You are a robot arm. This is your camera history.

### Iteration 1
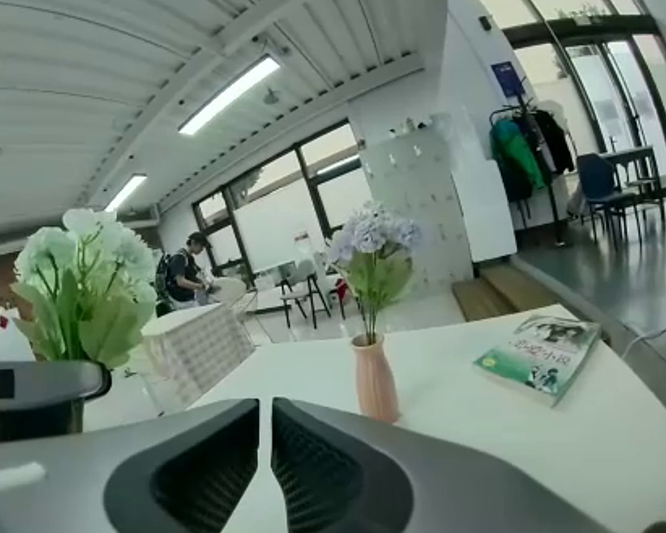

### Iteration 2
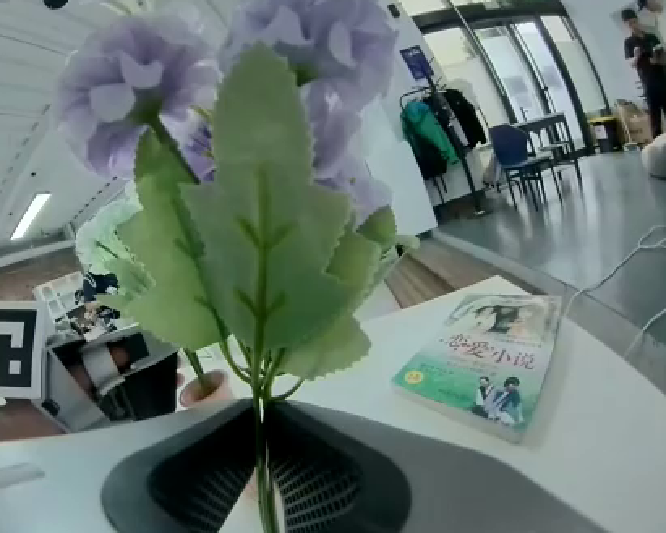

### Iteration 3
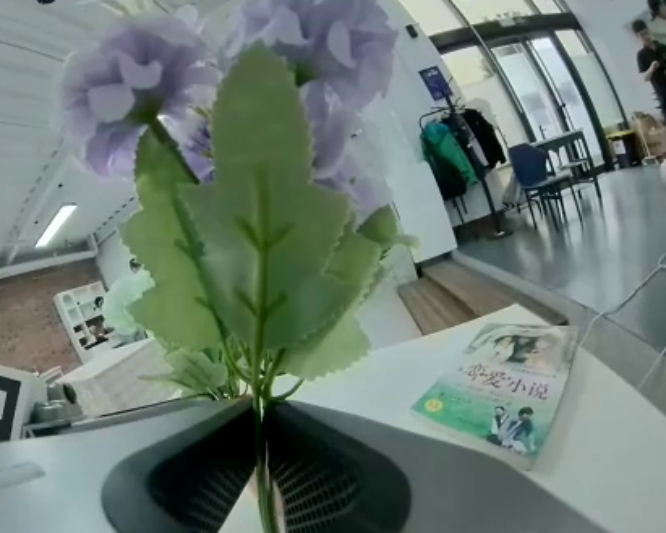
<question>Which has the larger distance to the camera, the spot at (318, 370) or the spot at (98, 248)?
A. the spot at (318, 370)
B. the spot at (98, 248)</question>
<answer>B</answer>
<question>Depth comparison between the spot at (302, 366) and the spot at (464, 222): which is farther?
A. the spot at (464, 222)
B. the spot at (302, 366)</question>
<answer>A</answer>
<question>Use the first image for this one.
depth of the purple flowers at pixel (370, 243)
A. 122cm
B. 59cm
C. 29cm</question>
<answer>C</answer>
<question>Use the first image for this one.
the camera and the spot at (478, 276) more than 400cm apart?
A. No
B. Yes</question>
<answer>A</answer>
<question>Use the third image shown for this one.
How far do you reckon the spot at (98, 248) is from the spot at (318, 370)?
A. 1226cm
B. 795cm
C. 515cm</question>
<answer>C</answer>
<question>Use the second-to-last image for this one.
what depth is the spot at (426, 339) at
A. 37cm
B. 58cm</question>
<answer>A</answer>
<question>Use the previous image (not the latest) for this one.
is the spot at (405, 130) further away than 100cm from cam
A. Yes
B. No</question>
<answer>A</answer>
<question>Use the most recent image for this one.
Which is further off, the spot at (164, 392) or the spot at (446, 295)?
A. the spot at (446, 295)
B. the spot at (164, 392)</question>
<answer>A</answer>
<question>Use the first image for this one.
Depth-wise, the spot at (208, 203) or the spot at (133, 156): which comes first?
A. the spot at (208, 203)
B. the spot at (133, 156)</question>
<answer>B</answer>
